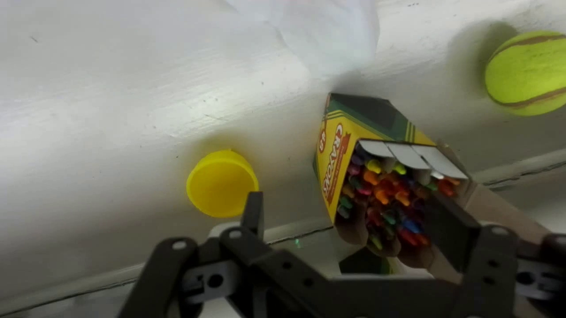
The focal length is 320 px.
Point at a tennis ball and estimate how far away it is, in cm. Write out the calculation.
Pixel: (526, 73)
Opposite edges: (524, 32), (524, 115)
Span in the image = 115 - 32 = 83 px
Actual span ~ 6.1 cm
Depth = focal length * actual span / span in the image = 320 * 6.1 / 83 = 23.5 cm
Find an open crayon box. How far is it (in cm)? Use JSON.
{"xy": [338, 159], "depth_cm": 23.4}
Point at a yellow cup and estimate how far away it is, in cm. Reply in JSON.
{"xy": [222, 154], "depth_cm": 27.5}
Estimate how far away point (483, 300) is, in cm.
7.6
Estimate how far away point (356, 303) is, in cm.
7.9
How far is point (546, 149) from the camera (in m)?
0.333
